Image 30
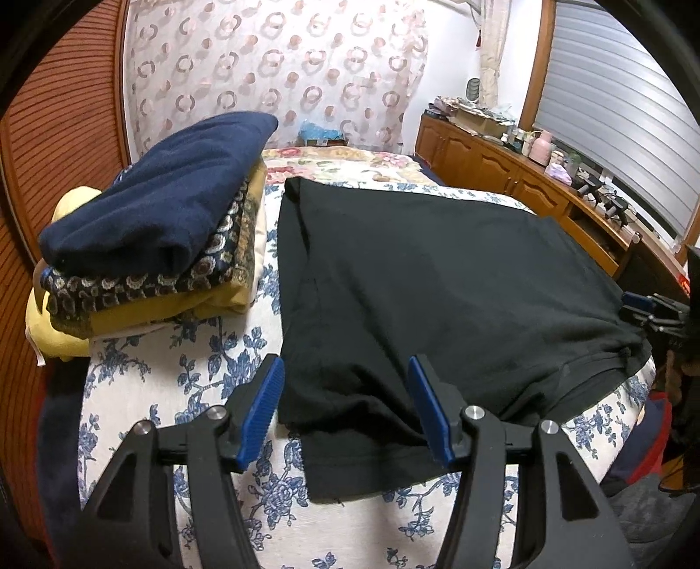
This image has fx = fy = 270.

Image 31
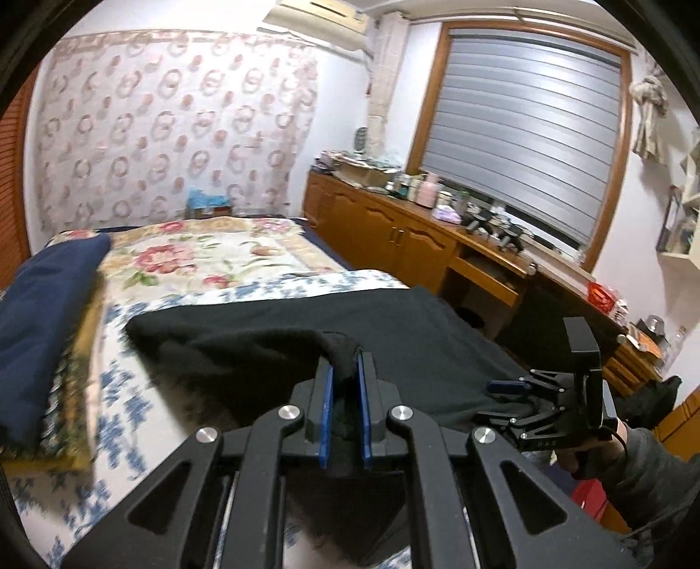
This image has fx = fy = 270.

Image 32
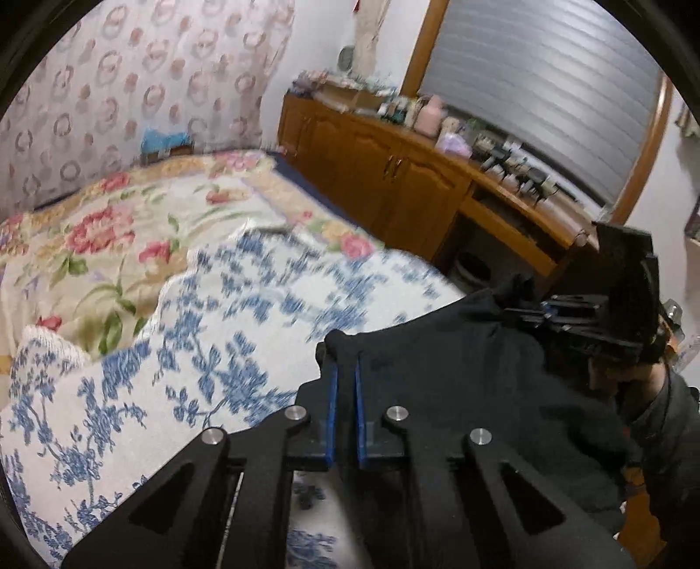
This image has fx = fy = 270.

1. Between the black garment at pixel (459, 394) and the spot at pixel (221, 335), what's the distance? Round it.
16 cm
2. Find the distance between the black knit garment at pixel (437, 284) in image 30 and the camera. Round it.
22 cm
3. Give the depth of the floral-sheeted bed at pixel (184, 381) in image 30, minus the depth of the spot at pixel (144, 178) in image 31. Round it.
-122 cm
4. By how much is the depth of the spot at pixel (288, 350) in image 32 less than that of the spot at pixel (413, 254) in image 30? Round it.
8 cm
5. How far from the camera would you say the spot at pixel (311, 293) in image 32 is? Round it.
22 cm
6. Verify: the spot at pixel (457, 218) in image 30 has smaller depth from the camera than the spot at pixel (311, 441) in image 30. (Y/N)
N
